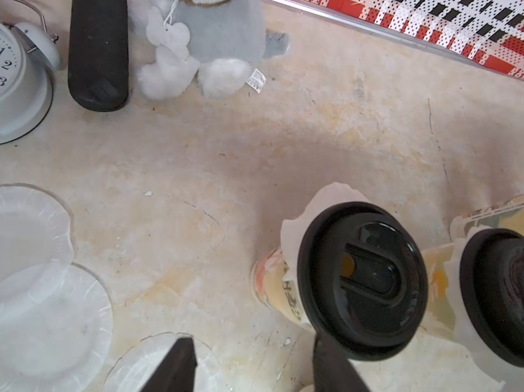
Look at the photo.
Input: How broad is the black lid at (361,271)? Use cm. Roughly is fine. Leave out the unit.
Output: 8
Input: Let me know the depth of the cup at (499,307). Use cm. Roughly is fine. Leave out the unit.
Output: 19
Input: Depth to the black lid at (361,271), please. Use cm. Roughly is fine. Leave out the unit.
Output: 17
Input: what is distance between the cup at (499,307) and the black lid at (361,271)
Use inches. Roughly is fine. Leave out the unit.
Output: 4
